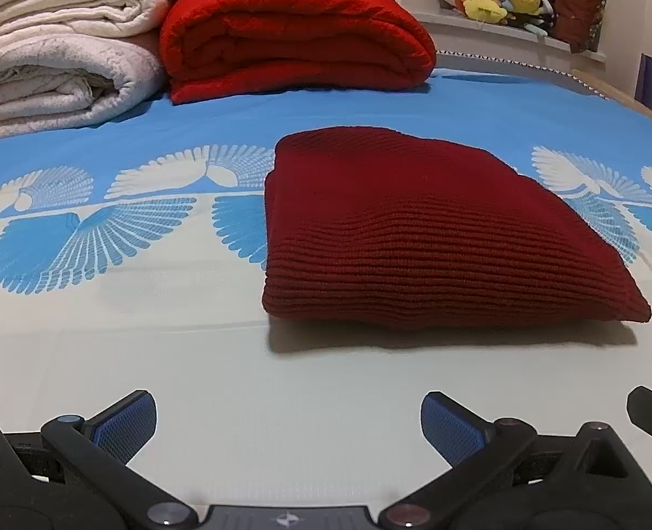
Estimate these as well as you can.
- what depth is the dark red knit garment at (429, 238) at
- 28.0 cm
- How far off is the bed sheet at (139, 347) from whoever took this picture?
- 28.6 cm
- Is the spot at (208, 294) further away from the camera than the folded bright red blanket at (292, 35)? Write 1 for yes and 0 for no.
- 0
